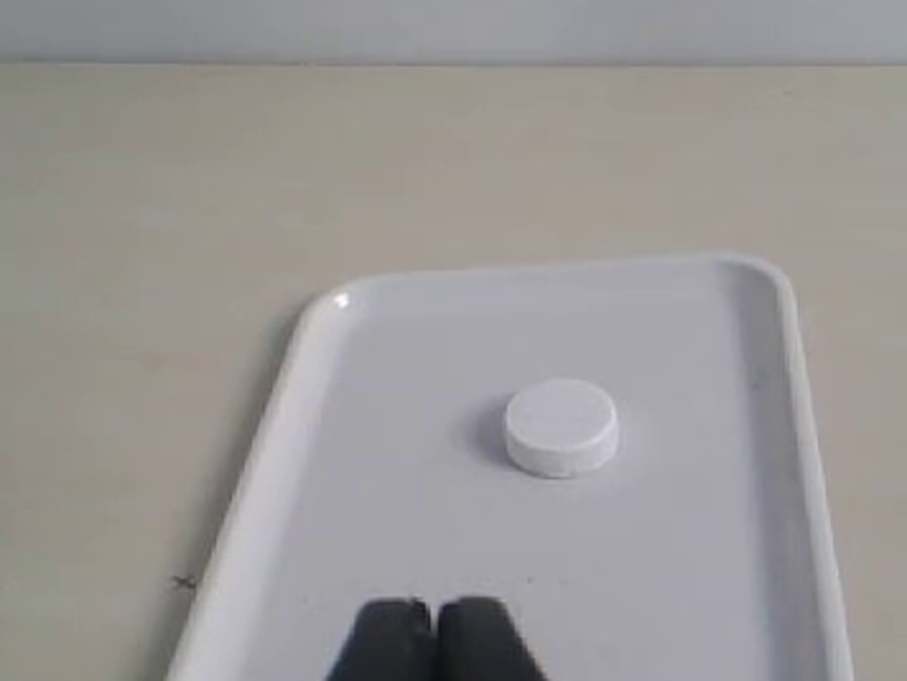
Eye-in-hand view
Question: From where this photo was taken, how far away is the white tray? I need it in cm.
Answer: about 39.0cm

Question: Width of the white bottle cap at 559,419 greater than 9cm?
Answer: no

